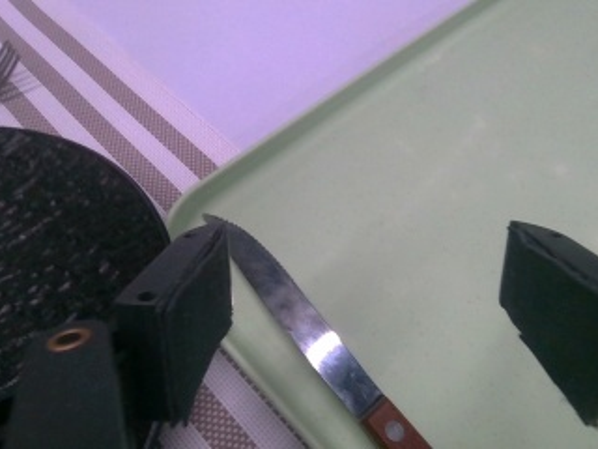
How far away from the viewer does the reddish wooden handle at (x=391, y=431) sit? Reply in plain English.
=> The range from the camera to the reddish wooden handle at (x=391, y=431) is 13.2 cm.
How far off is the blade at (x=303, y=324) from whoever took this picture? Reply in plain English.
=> The camera sees the blade at (x=303, y=324) at a depth of 15.8 cm.
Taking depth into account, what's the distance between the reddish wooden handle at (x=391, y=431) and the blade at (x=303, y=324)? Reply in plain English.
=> The Euclidean distance from the reddish wooden handle at (x=391, y=431) to the blade at (x=303, y=324) measures 4.9 cm.
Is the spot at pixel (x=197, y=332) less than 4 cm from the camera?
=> No
